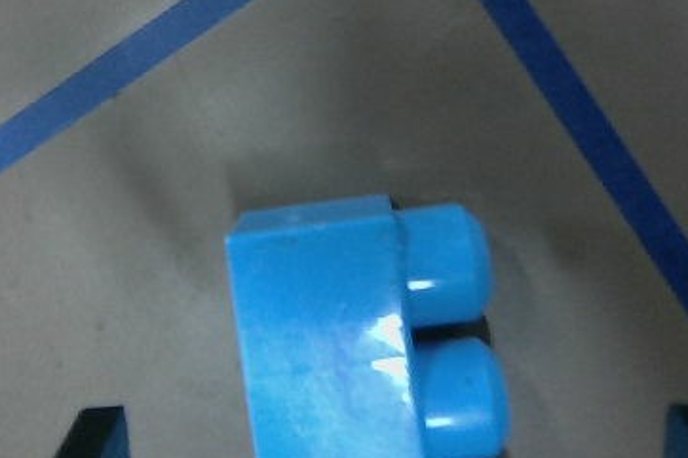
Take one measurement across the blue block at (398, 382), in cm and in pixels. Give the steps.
Real size ≈ 5.7 cm
Edge pixels: (250, 402), (499, 370)
Size in pixels = √((499 - 250)² + (402 - 370)²) = 251 px
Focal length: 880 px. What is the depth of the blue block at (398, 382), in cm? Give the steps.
Distance from the camera = focal length × real size / size in pixels = 880 × 5.7 / 251 = 20.0 cm
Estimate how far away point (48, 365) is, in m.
0.226
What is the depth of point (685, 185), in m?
0.216
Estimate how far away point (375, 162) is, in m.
0.220
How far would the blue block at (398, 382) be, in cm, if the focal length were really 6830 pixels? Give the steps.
Distance from the camera = focal length × real size / size in pixels = 6830 × 5.7 / 251 = 155.1 cm
